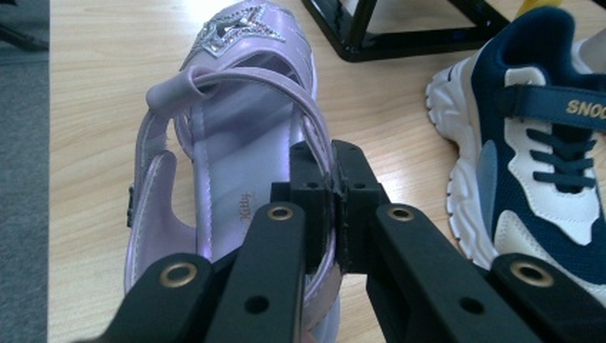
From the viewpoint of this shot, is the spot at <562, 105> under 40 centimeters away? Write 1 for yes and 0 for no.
1
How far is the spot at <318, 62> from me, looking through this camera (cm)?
30.2
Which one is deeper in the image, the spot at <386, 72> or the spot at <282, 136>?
spot at <386, 72>
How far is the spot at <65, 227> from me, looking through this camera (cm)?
17.6
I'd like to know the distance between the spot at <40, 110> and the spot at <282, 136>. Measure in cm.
111.5
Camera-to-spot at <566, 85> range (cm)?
22.6
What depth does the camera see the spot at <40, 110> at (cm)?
91.6
